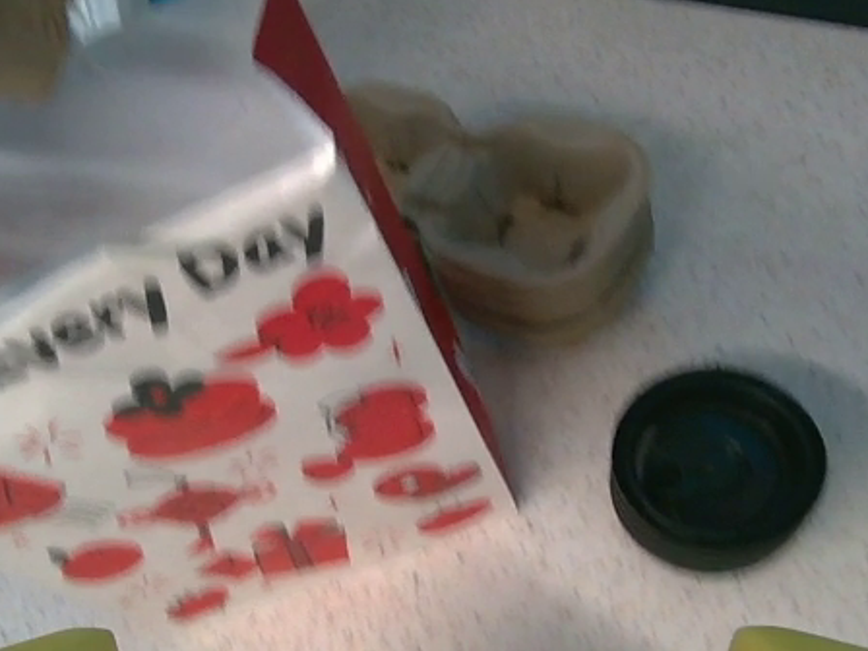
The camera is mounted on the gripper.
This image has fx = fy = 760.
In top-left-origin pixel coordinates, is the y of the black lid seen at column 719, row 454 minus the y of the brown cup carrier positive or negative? Positive.
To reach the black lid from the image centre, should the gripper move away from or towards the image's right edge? Towards.
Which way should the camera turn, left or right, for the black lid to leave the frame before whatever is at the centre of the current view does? Left.
